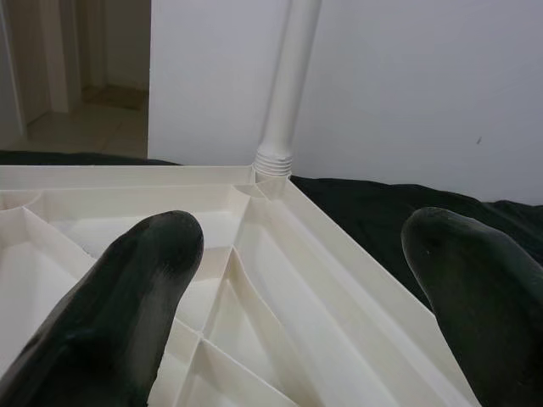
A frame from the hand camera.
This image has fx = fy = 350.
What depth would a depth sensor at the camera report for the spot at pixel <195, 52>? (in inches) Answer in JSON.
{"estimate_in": 16}
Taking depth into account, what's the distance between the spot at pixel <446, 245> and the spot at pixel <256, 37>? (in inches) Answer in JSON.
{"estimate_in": 15}
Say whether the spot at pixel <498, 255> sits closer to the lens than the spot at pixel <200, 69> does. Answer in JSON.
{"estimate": true}
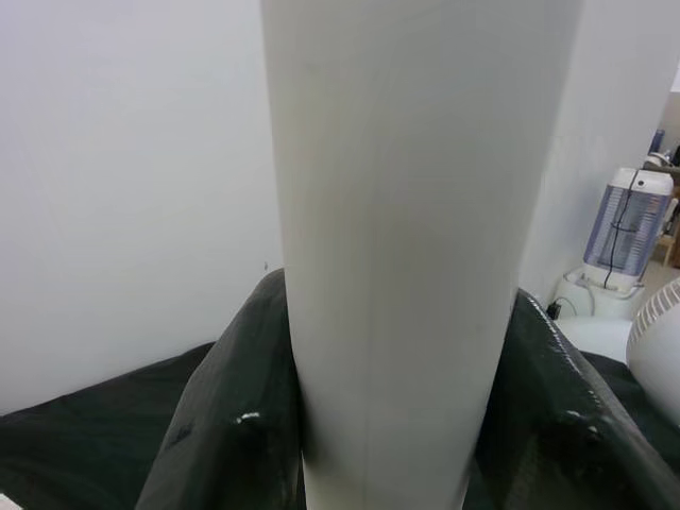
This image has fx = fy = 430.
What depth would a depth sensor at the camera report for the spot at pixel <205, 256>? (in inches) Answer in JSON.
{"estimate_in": 20}
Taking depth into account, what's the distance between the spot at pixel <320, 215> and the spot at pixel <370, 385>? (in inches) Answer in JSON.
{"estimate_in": 1}
